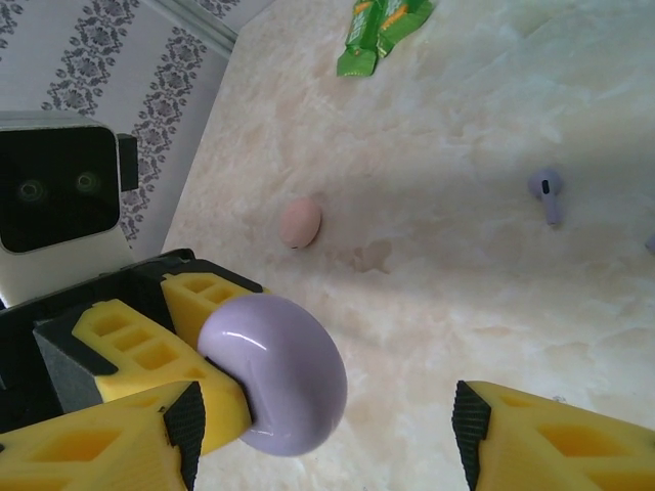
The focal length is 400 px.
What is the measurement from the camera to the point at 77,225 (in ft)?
0.495

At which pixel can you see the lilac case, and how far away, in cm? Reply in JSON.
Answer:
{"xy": [274, 373], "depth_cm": 10.5}

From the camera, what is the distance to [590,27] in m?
0.236

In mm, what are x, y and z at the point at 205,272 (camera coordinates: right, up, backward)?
(-51, -10, -168)

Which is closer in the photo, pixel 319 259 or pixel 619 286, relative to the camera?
pixel 619 286

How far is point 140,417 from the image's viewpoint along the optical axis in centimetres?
7.2

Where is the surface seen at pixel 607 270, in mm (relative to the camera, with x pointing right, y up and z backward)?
(134, -10, -191)

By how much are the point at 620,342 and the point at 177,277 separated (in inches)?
7.68

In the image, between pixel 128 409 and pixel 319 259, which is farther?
pixel 319 259

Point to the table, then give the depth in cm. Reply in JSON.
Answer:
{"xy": [440, 297], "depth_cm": 25.6}

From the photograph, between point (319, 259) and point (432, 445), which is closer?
point (432, 445)

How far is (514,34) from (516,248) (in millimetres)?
158

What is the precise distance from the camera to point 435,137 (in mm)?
302

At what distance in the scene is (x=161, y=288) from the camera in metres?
0.157

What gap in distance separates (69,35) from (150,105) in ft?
0.510

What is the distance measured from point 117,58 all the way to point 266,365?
0.780m

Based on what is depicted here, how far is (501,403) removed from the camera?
77 mm

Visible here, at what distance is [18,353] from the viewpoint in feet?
0.438

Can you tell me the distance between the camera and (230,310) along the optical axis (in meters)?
0.113
